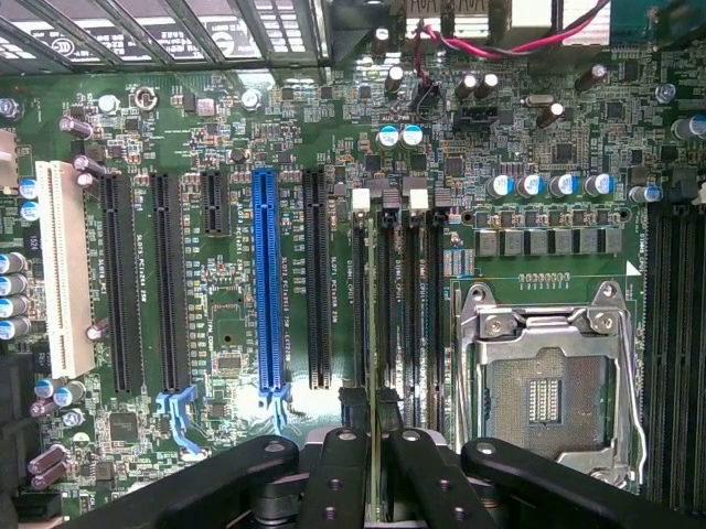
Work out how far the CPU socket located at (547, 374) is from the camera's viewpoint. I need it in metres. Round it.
about 0.19m

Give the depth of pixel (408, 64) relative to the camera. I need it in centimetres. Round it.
about 18cm

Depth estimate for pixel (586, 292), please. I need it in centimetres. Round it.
about 19cm

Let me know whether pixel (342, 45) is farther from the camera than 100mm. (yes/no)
yes

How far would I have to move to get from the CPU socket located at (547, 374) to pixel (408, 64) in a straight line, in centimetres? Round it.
about 14cm

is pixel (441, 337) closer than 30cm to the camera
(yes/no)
yes

